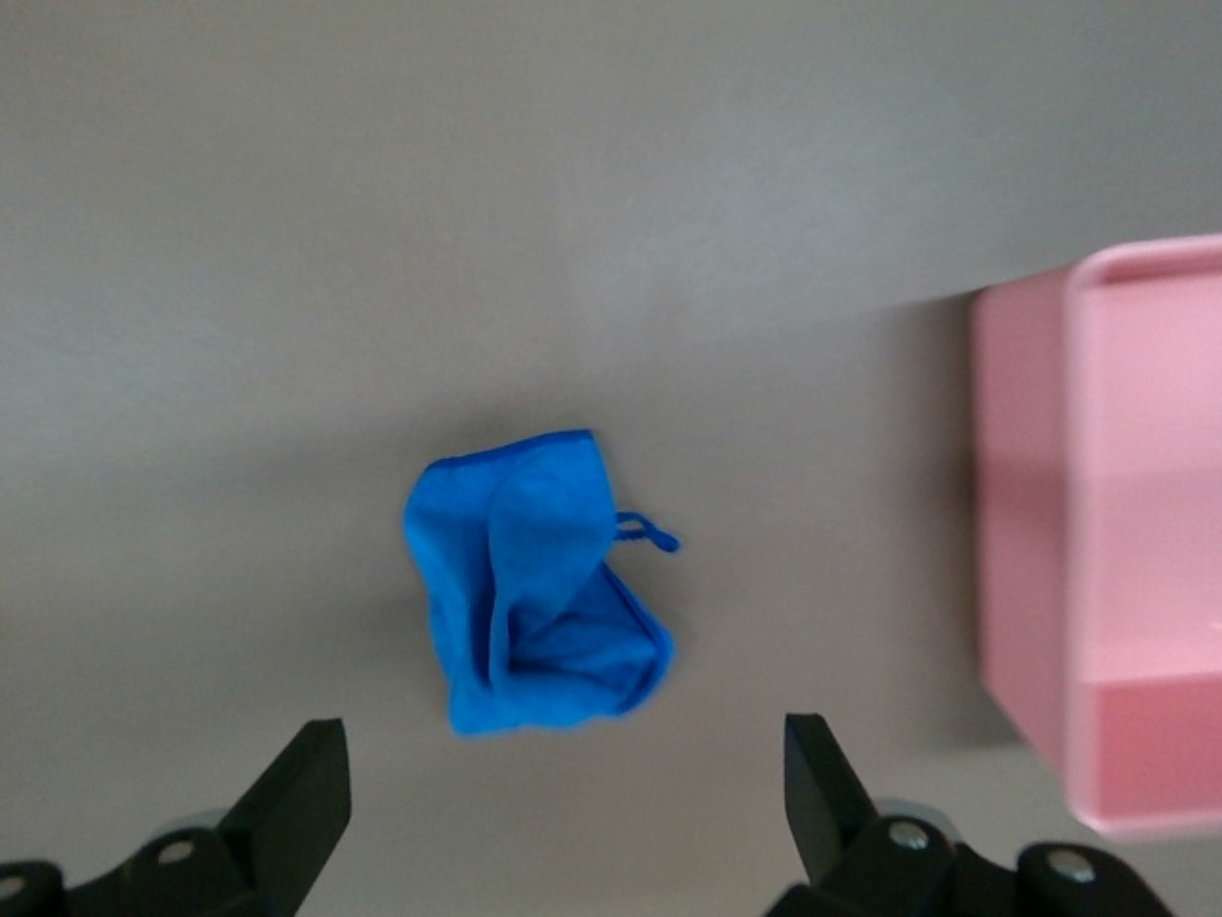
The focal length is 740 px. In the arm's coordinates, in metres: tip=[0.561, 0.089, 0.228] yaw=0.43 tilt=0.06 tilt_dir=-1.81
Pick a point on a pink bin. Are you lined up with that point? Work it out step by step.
Pink bin: at (1114, 505)
Spot straight below the gripper: (604, 516)
Error right in the image ≈ 0.268 m
Error up in the image ≈ -0.002 m
Image right, in the arm's axes = (cos(yaw), sin(yaw)) = (cos(0.43), sin(0.43)) = (0.909, 0.417)
Image up, in the arm's axes = (-sin(yaw), cos(yaw)) = (-0.417, 0.909)
Move = error right × image right + error up × image up = 0.268 × (0.909, 0.417) + (-0.002) × (-0.417, 0.909) = (0.244, 0.110) m
Target = tip + move = (0.561, 0.089) + (0.244, 0.110) = (0.805, 0.199) m
Distance to move = √(0.244² + 0.110²) = 0.268 m
Lined up (within 0.02 m)? 0.268 ≥ 0.02, so no
